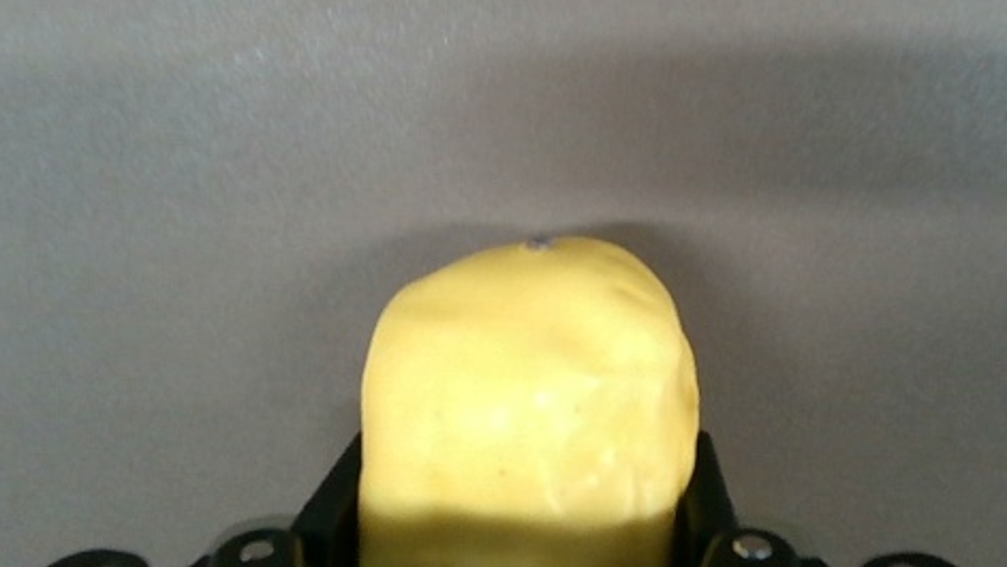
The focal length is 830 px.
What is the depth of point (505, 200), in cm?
16.1
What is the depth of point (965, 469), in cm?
16.4
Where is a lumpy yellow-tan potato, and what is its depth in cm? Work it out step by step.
Location: (531, 396)
Endpoints: (364, 469), (691, 469)
Size in pixels = 691 - 364 = 327 px
True size ≈ 5.2 cm
Distance = focal length × true size / size in pixels = 830 × 5.2 / 327 = 13.2 cm
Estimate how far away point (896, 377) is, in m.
0.162
